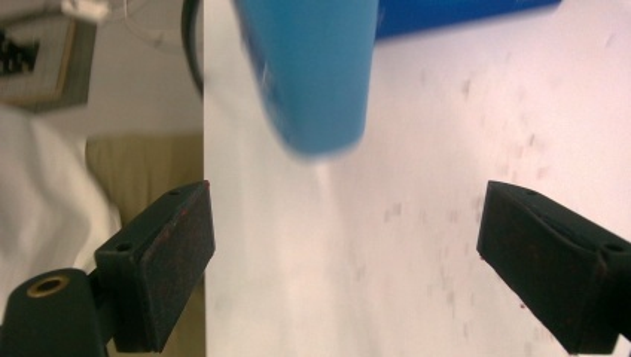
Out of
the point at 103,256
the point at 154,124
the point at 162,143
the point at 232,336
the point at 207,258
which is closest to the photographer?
the point at 103,256

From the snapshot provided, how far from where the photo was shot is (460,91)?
1.015 ft

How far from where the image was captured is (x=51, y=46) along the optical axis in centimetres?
128.0

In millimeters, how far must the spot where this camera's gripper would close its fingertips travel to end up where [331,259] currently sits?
156

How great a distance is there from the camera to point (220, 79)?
0.345 m

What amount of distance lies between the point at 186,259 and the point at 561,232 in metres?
0.086

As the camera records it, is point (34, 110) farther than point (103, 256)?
Yes

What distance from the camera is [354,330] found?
0.235 m

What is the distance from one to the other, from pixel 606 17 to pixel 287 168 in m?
0.362

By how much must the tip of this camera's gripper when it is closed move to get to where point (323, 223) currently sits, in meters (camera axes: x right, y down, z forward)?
(-0.002, 0.032, 0.157)

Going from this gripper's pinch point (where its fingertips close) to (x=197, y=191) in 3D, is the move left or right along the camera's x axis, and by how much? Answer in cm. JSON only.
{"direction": "left", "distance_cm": 4.1}

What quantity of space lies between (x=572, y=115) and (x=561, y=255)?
0.295 metres

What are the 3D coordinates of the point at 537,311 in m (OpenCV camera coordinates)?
(0.052, 0.031, 0.075)

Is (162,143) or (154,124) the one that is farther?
(154,124)

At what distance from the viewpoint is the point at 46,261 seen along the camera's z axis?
0.986ft

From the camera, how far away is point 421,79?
1.047 feet

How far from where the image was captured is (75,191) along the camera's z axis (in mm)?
348

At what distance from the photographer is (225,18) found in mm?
382

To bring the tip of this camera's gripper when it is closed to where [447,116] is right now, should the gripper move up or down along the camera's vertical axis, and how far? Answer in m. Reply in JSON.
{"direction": "up", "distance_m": 0.063}

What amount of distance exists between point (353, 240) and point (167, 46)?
1310 millimetres

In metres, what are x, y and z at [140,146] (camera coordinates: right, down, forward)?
(-0.222, -0.040, 0.410)

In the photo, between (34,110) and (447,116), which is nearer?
(447,116)

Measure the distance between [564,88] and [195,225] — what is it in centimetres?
35.6

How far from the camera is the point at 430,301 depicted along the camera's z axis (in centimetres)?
23.8

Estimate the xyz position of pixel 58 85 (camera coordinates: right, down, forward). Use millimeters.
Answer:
(-954, -345, 1194)

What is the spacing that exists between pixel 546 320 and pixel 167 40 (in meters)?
1.487

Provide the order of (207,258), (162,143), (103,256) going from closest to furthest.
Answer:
(103,256), (207,258), (162,143)
